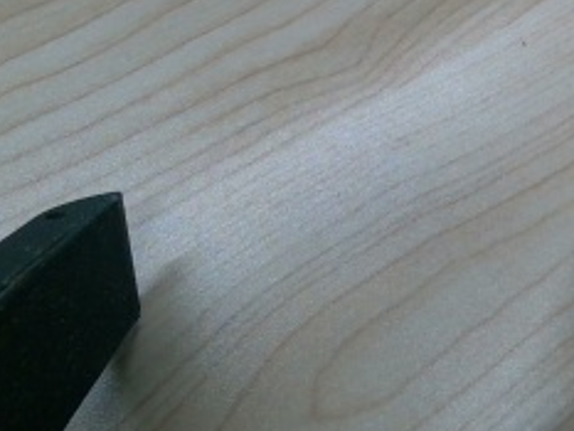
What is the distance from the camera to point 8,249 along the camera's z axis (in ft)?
0.229

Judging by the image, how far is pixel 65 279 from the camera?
0.232ft

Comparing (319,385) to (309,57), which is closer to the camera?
(319,385)

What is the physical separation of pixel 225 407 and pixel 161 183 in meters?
0.045

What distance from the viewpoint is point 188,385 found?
0.305ft

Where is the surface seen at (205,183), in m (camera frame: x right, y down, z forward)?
(-0.016, -0.006, 0.108)

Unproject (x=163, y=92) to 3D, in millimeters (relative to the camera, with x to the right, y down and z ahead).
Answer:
(-26, -26, 118)

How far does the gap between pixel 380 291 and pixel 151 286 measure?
42 millimetres

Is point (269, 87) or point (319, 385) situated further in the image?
point (269, 87)

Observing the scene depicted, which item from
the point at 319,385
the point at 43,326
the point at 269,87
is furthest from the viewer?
the point at 269,87

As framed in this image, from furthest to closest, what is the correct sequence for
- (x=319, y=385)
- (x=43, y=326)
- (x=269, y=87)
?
(x=269, y=87)
(x=319, y=385)
(x=43, y=326)

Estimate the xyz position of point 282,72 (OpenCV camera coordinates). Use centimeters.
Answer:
(-0.1, -3.1, 11.7)

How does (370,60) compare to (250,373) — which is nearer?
(250,373)

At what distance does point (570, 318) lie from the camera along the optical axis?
89 millimetres

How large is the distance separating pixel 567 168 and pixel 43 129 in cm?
10.8

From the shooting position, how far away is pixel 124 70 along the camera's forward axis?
122mm

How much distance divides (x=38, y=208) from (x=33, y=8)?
53mm

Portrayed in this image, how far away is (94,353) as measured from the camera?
0.077 meters

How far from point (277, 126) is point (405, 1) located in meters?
0.045

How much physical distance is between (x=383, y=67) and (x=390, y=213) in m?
0.035

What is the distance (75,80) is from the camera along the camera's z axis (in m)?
0.122

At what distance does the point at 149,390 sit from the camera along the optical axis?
93 mm

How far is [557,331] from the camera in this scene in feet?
0.291
